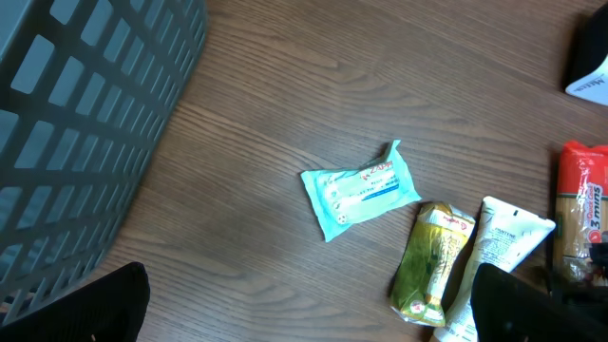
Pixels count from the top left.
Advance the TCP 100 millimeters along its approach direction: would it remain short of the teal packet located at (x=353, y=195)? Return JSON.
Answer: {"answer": true}
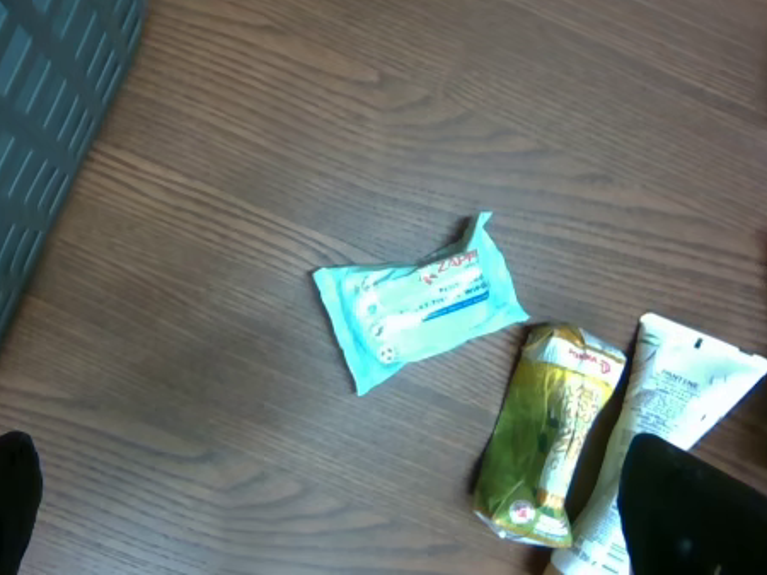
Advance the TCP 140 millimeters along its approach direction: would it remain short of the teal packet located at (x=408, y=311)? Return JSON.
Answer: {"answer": true}
